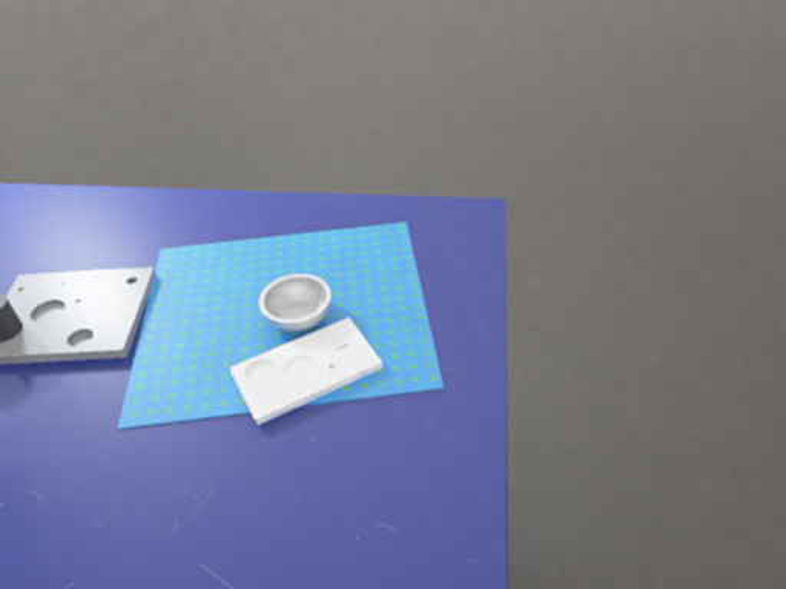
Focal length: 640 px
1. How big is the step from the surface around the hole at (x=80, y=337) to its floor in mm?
10
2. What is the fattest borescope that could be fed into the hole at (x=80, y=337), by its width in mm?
33
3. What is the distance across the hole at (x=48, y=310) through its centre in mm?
45
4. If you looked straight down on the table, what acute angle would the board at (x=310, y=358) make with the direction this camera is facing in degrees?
63
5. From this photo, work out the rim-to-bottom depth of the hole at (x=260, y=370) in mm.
4
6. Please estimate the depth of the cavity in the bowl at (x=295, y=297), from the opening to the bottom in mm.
29
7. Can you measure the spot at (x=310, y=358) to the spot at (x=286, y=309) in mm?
104
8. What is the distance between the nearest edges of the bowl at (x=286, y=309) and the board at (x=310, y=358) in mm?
9
